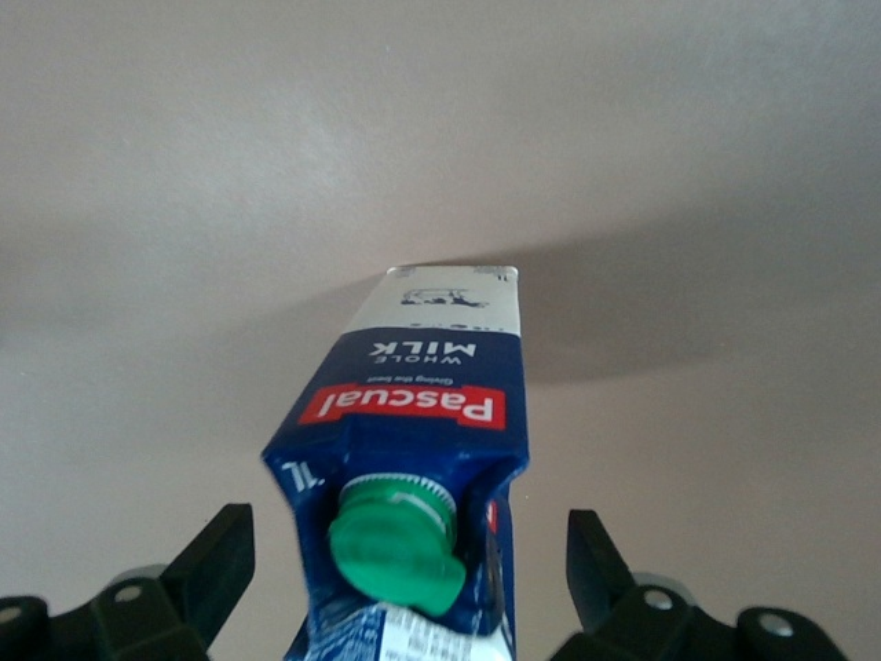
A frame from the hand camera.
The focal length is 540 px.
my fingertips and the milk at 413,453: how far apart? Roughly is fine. about 5 centimeters
